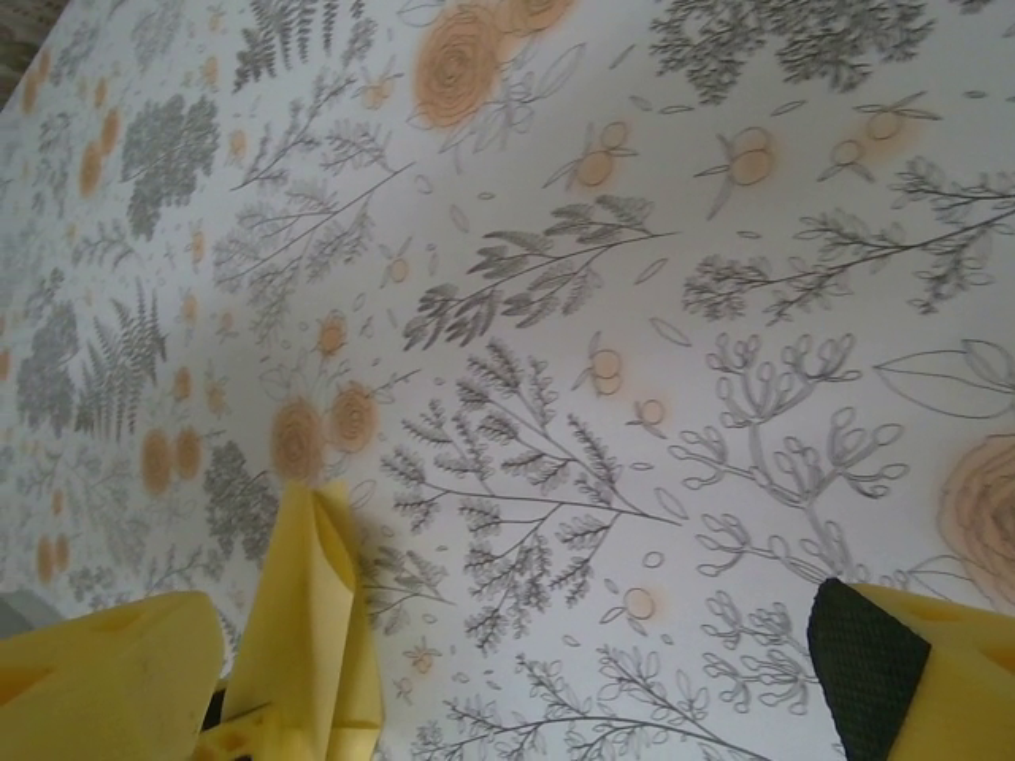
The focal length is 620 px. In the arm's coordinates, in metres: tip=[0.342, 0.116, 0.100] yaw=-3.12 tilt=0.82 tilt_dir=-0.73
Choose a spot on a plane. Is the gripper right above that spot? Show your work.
Plane: at (310, 633)
Going straight down, the gripper lands at: (724, 534)
Gap right in the image ~ -0.158 m
Gap up in the image ~ -0.050 m
Image right, in the arm's axes = (cos(yaw), sin(yaw)) = (cos(-3.12), sin(-3.12)) = (-1.000, -0.022)
Image up, in the arm's axes = (-sin(yaw), cos(yaw)) = (0.022, -1.000)
Move = gap right * image right + gap up * image up = -0.158 * (-1.000, -0.022) + (-0.050) * (0.022, -1.000) = (0.157, 0.053) m
New position = tip + move = (0.342, 0.116) + (0.157, 0.053) = (0.499, 0.169) m
Distance to move = sqrt(0.157**2 + 0.053**2) = 0.166 m
Lined up (within 0.02 m)? 0.166 >= 0.02, so no
